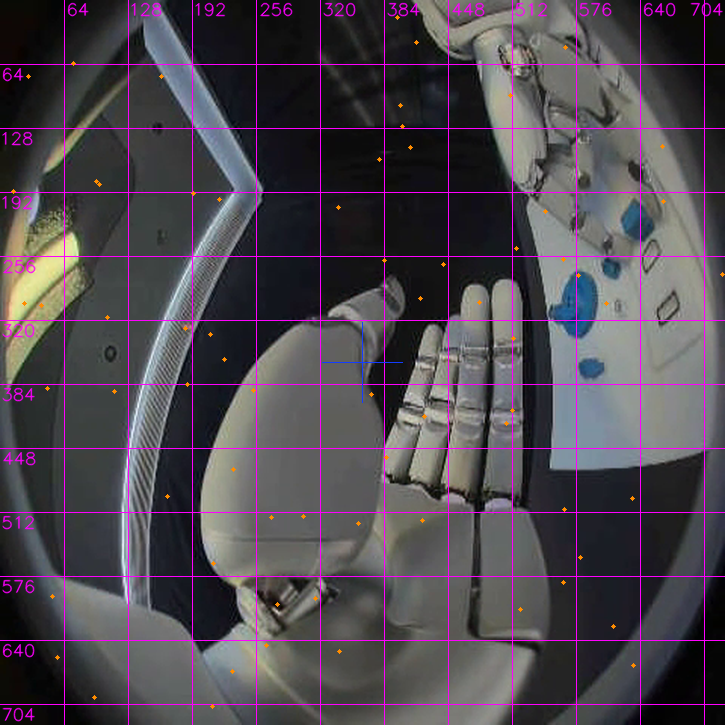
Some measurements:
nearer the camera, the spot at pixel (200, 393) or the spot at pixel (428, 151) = The spot at pixel (200, 393).
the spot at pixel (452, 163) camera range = 936 mm.
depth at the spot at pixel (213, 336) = 982 mm.
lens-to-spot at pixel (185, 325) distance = 969 mm.
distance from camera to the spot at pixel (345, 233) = 963 mm.
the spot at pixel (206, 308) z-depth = 1105 mm.
